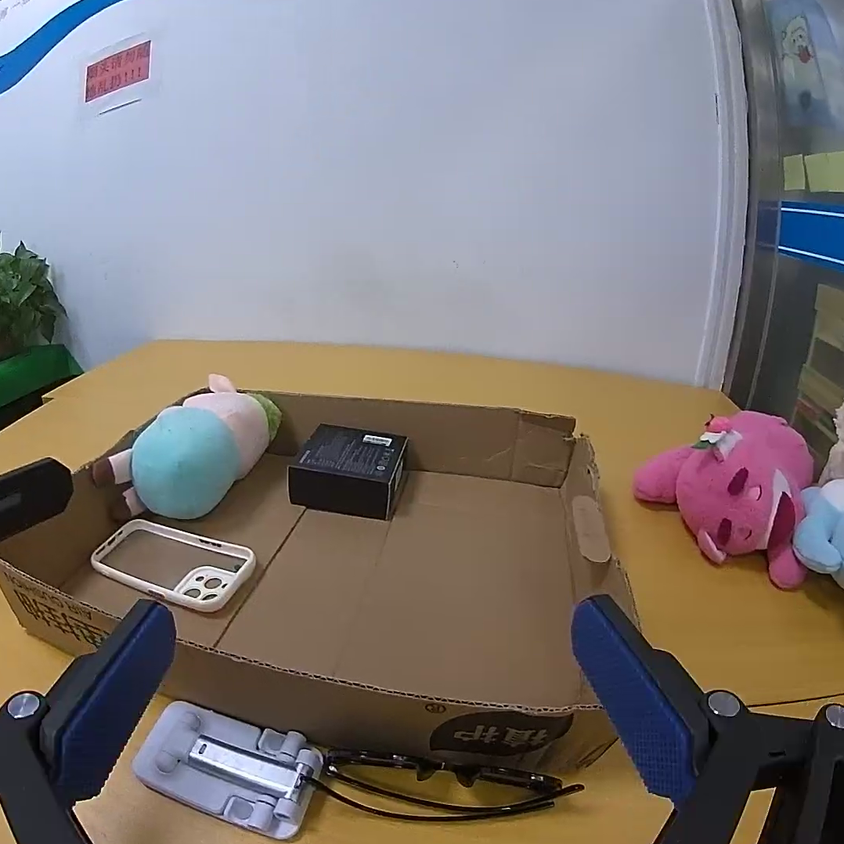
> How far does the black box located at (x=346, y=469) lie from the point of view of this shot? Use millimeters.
438
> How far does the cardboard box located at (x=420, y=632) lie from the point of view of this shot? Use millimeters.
323
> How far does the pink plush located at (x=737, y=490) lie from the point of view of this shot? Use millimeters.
342
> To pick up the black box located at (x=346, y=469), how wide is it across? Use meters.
0.10
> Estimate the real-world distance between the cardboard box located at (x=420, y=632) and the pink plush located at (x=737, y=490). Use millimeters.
310
